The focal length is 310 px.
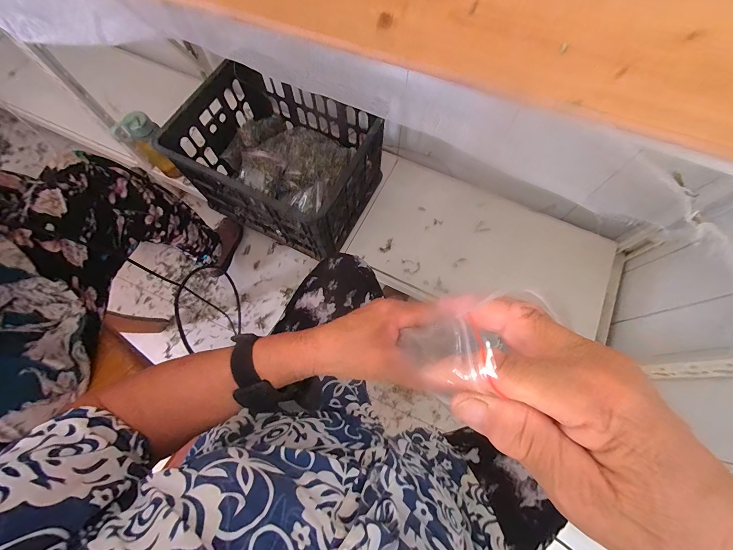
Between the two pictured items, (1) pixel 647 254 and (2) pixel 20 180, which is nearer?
(2) pixel 20 180

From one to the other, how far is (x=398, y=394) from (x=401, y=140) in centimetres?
81.0

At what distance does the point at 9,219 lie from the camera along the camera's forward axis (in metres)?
0.50

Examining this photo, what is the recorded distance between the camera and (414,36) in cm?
20.6

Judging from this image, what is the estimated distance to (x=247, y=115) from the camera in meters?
0.96

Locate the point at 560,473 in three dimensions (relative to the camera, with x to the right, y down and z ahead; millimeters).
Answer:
(76, 78, 121)

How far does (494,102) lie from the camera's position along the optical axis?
2.907ft

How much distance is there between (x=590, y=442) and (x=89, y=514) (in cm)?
27.8

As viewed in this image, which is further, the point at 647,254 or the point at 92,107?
the point at 92,107

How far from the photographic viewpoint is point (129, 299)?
1034 millimetres

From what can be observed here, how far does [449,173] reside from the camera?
3.492ft

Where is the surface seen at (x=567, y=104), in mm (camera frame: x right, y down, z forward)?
(134, -114, 206)

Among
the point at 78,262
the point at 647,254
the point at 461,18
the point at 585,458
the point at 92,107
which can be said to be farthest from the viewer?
the point at 92,107

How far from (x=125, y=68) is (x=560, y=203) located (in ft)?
5.16

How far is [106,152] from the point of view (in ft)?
3.69

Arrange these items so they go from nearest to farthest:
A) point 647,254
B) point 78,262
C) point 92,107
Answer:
point 78,262 → point 647,254 → point 92,107

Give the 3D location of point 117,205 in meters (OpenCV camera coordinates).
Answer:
(-0.513, -0.144, 0.637)

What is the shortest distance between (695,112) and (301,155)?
81.3 centimetres

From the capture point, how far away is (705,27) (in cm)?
15.1

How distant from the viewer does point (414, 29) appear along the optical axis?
0.662ft

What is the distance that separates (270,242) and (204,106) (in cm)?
43.8

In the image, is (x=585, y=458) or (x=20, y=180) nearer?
(x=585, y=458)

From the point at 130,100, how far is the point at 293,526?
1579mm
